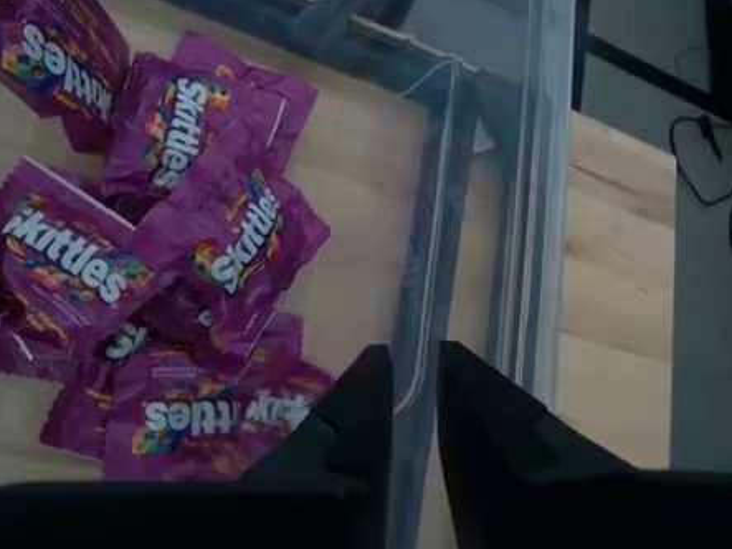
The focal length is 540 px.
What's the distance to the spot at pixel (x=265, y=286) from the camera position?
I'd estimate 23.2 centimeters.
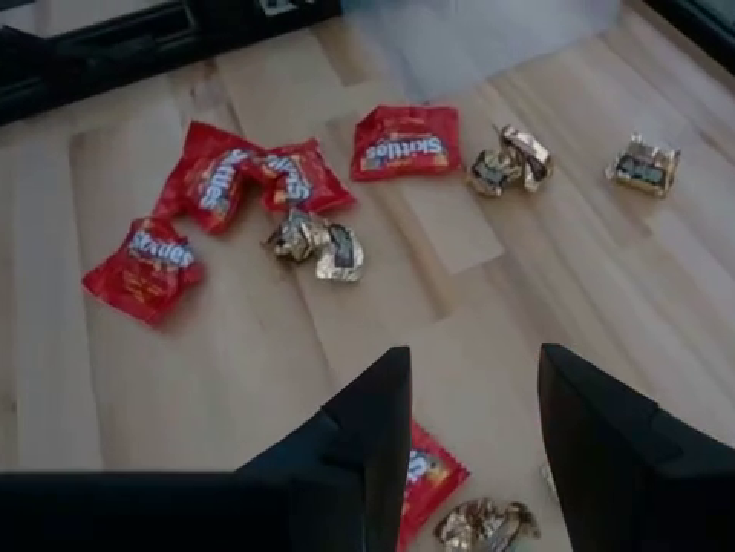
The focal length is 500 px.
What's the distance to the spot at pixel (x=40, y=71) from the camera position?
I'd estimate 44.3 centimeters.
